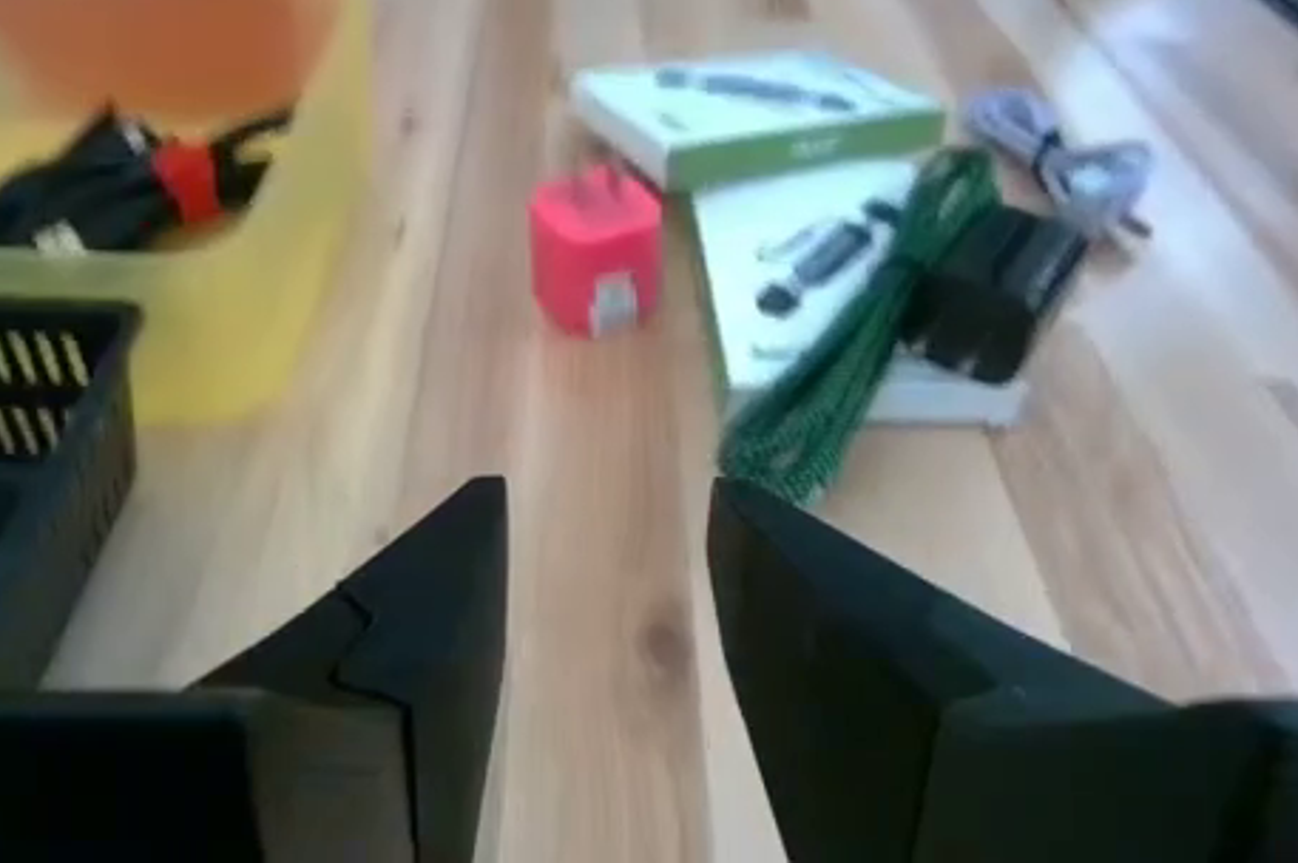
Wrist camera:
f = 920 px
Tell me how wide the small pink charger plug near (597, 237) is. Report lengths in m. Answer in a sentence.
I'd say 0.039 m.
What distance is the small pink charger plug near (597, 237) from the camera at? Report lengths in m. Answer in a sentence.
The camera is 0.271 m from the small pink charger plug near (597, 237).
